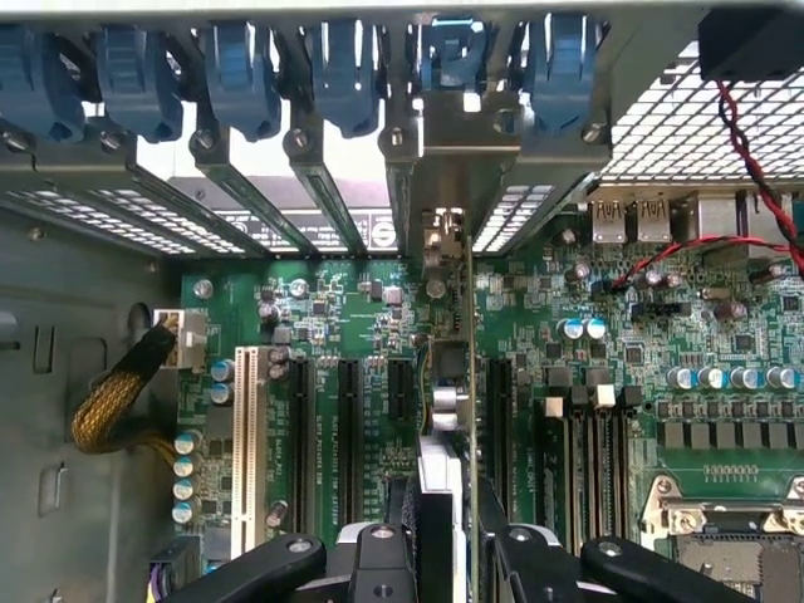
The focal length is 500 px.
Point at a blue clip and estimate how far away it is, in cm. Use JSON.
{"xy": [40, 99], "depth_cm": 9.3}
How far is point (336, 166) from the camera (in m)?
0.110
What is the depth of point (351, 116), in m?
0.096
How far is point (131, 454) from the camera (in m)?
0.188
